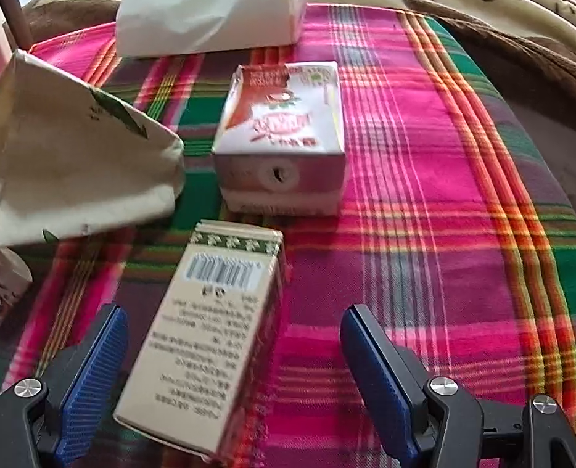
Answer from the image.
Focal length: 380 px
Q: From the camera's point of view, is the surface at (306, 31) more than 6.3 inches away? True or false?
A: True
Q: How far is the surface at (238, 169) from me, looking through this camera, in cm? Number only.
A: 14.2
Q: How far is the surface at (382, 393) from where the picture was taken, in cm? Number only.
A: 8.8
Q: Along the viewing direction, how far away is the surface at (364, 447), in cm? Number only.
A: 10.7
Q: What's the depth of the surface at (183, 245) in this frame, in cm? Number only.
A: 15.7
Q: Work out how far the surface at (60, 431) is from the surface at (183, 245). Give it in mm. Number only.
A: 102
